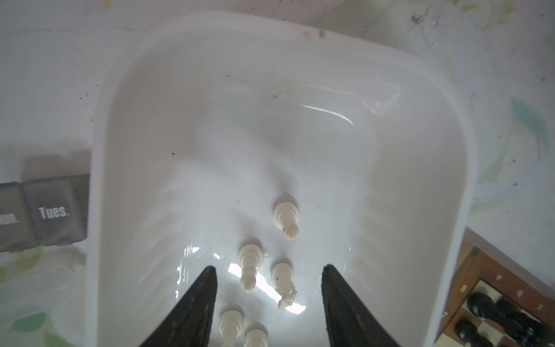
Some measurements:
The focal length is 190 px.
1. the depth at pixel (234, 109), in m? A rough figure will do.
0.14m
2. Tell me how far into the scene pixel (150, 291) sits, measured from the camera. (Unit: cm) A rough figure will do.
13cm
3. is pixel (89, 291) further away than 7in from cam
nope
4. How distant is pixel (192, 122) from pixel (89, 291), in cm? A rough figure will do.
9cm
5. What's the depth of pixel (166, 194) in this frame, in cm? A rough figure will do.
13cm
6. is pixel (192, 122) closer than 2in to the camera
nope
